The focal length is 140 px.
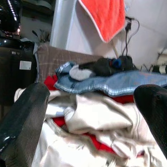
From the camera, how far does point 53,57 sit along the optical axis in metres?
0.581

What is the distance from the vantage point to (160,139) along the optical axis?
3.13 inches

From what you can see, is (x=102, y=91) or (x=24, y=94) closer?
(x=24, y=94)

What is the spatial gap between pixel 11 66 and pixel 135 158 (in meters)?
0.668

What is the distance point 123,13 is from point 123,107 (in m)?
0.567

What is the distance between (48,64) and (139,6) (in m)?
0.640

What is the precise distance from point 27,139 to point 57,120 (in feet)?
0.935

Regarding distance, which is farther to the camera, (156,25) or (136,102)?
(156,25)

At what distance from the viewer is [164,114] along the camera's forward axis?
7.5 cm

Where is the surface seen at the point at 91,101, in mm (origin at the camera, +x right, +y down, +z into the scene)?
(17, 36, 290)

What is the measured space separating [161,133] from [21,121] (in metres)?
0.073

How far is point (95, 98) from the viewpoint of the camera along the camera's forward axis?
293 mm

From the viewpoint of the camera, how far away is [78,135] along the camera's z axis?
0.310m

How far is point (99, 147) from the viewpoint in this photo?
0.905 ft

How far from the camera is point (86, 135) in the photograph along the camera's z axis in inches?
11.86

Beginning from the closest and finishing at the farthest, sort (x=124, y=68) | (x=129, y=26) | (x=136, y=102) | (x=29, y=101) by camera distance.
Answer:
1. (x=29, y=101)
2. (x=136, y=102)
3. (x=124, y=68)
4. (x=129, y=26)

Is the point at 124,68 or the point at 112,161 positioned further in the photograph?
the point at 124,68

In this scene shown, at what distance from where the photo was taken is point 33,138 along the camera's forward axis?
7.1 cm

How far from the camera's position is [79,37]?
689 mm

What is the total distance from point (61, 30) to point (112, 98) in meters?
0.543

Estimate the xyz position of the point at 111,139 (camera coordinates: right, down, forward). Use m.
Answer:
(0.053, 0.106, 0.272)

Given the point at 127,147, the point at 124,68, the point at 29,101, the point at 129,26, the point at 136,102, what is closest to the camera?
the point at 29,101

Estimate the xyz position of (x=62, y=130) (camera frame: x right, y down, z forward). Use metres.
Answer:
(-0.048, 0.105, 0.320)
